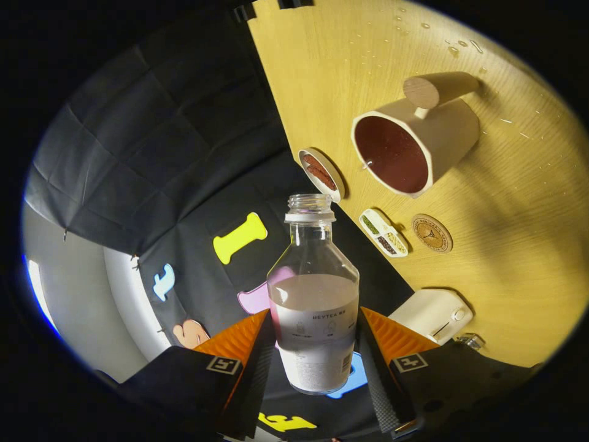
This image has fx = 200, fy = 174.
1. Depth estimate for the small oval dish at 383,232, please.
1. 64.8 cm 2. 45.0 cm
2
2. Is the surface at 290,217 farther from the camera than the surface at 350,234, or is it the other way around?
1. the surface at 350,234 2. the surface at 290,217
1
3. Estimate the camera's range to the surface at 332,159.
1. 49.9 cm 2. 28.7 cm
1
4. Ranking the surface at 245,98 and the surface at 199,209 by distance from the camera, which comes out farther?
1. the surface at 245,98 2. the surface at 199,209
2
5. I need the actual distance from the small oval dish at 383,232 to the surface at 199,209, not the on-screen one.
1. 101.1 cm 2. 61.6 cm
1
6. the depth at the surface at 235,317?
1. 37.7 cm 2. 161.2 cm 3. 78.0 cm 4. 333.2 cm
3
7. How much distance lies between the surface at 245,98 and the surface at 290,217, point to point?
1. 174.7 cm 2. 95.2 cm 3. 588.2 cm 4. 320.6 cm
2
